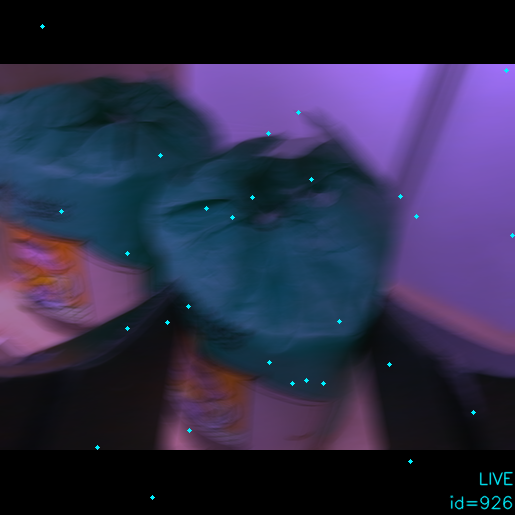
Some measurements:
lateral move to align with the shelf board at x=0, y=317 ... Left by 6.4 in.
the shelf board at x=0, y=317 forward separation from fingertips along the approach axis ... 1.1 in.
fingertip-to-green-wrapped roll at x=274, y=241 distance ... 1.2 in.
